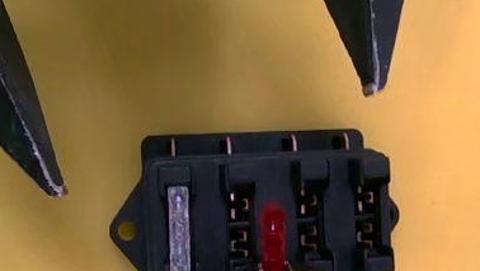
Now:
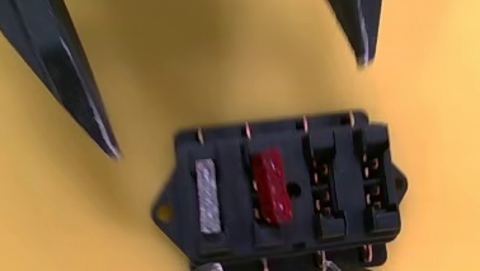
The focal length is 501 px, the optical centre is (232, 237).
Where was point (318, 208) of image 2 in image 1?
[302, 243]
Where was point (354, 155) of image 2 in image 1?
[348, 186]
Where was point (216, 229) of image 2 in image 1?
[185, 267]
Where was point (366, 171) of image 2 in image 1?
[359, 204]
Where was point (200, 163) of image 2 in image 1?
[172, 190]
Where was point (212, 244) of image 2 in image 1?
out of view
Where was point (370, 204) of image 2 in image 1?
[360, 242]
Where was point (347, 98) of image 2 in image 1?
[342, 116]
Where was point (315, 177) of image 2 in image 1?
[302, 208]
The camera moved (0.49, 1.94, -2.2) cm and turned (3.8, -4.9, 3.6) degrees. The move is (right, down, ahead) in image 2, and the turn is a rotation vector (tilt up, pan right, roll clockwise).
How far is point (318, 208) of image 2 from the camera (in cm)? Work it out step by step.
In image 1: (302, 243)
Lens distortion: small
Corrected for the turn = (302, 243) rotated by (-3.8, 4.9, -3.6) degrees = (348, 271)
Disparity in y = 271 - 208 = 63 px
Pixels from centre = 271 - 237 = 34 px
Depth = (focal length · move down - pixels from centre · move ahead) / disparity = (501 · 1.94 - 34 · (-2.2)) / 63 = (971.94 - (-74.8)) / 63 = 1046.74 / 63 = 16.6 cm
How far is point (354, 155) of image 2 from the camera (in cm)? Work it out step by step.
In image 1: (348, 186)
Lens distortion: small
Corrected for the turn = (348, 186) rotated by (-3.8, 4.9, -3.6) degrees = (391, 210)
Disparity in y = 210 - 155 = 55 px
Pixels from centre = 210 - 237 = -27 px
Depth = (focal length · move down - pixels from centre · move ahead) / disparity = (501 · 1.94 - (-27) · (-2.2)) / 55 = (971.94 - 59.4) / 55 = 912.54 / 55 = 16.6 cm
